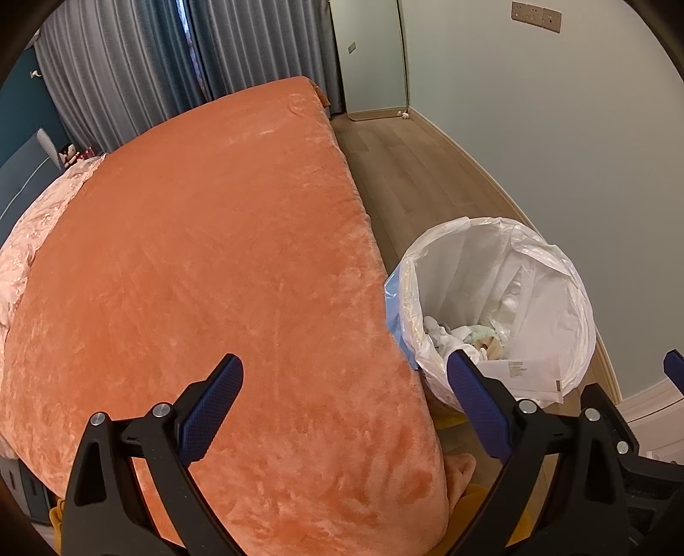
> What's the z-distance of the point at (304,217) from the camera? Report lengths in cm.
39.2cm.
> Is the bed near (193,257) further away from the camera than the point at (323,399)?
Yes.
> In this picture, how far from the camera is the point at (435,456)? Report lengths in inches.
8.0in.
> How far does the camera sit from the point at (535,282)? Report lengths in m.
0.307m.
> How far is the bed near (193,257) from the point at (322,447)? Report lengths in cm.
33.9cm.
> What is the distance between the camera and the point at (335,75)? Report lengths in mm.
1493mm.
